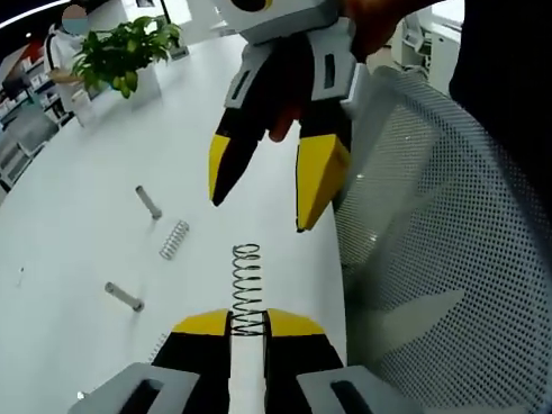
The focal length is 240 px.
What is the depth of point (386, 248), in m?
0.24
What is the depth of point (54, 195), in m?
0.47
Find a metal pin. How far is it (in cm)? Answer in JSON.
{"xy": [156, 213], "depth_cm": 32.8}
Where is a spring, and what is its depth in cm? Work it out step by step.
Location: (179, 233)
Edge pixels: (163, 258), (186, 221)
Apparent span = √((186 - 163)² + (258 - 221)²) = 44 px
Physical span ≈ 5.6 cm
Distance from the camera = focal length × physical span / apparent span = 240 × 5.6 / 44 = 30.5 cm
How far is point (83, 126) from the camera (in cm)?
76.2
